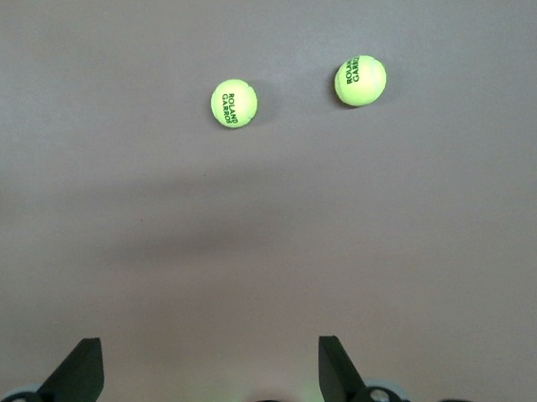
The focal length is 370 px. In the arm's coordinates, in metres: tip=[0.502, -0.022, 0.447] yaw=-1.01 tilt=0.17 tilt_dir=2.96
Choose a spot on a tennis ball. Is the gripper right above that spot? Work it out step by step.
Tennis ball: pixel (360, 79)
Where the gripper would land: (258, 179)
Error right in the picture ≈ 0.138 m
Error up in the picture ≈ 0.147 m
Picture right, in the arm's axes = (cos(yaw), sin(yaw)) = (cos(-1.01), sin(-1.01)) = (0.532, -0.847)
Picture up, in the arm's axes = (-sin(yaw), cos(yaw)) = (0.847, 0.532)
Move = error right · picture right + error up · picture up = 0.138 · (0.532, -0.847) + 0.147 · (0.847, 0.532) = (0.198, -0.039) m
New position = tip + move = (0.502, -0.022) + (0.198, -0.039) = (0.700, -0.061) m
Length of the move = √(0.198² + (-0.039)²) = 0.202 m
Lined up (within 0.02 m)? 0.202 ≥ 0.02, so no
